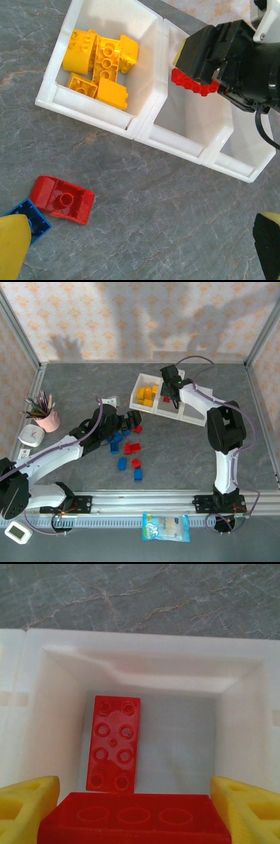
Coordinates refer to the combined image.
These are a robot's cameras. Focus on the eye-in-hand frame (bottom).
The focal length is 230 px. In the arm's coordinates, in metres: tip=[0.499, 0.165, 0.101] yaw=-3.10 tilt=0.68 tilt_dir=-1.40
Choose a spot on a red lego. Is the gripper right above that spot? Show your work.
Red lego: at (134, 820)
Spot straight below the gripper: (137, 787)
Offset right in the image ≈ 0.002 m
Offset up in the image ≈ -0.007 m
Image right, in the arm's axes = (cos(yaw), sin(yaw)) = (cos(-3.10), sin(-3.10)) = (-0.999, -0.042)
Image up, in the arm's axes = (-sin(yaw), cos(yaw)) = (0.042, -0.999)
Move = offset right × image right + offset up × image up = 0.002 × (-0.999, -0.042) + (-0.007) × (0.042, -0.999) = (-0.002, 0.007) m
Goal = tip + move = (0.499, 0.165) + (-0.002, 0.007) = (0.497, 0.172) m
Distance to move = √((-0.002)² + 0.007²) = 0.007 m
Lined up (within 0.02 m)? 0.007 < 0.02, so yes
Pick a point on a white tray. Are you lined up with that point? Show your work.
White tray: at (152, 651)
Spot straight below the gripper: (137, 787)
Offset right in the image ≈ 0.007 m
Offset up in the image ≈ 0.060 m
Image right, in the arm's axes = (cos(yaw), sin(yaw)) = (cos(-3.10), sin(-3.10)) = (-0.999, -0.042)
Image up, in the arm's axes = (-sin(yaw), cos(yaw)) = (0.042, -0.999)
Move = offset right × image right + offset up × image up = 0.007 × (-0.999, -0.042) + 0.060 × (0.042, -0.999) = (-0.004, -0.060) m
Goal = tip + move = (0.499, 0.165) + (-0.004, -0.060) = (0.495, 0.105) m
Distance to move = √((-0.004)² + (-0.060)²) = 0.060 m
Lined up (within 0.02 m)? 0.060 ≥ 0.02, so no
